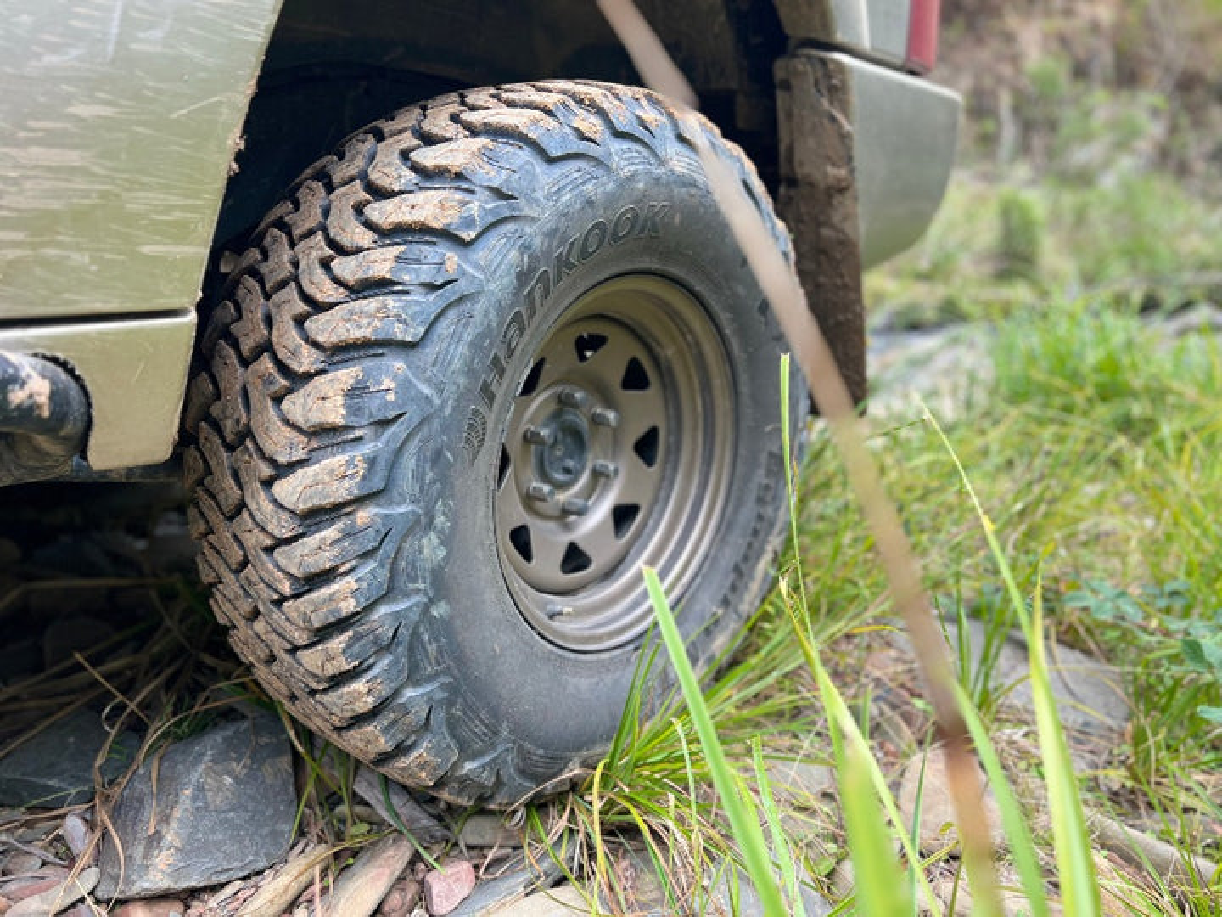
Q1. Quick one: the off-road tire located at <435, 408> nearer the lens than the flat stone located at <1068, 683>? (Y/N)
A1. Y

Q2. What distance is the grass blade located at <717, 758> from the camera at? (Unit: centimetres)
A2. Maybe 119.7 centimetres.

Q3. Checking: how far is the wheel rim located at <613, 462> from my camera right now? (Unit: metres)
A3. Depth: 1.921 metres.

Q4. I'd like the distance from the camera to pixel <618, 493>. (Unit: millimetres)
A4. Approximately 1928 millimetres.

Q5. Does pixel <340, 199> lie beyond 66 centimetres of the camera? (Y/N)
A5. Y

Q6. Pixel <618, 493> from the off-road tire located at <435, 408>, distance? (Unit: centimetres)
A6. My estimate is 45.2 centimetres.

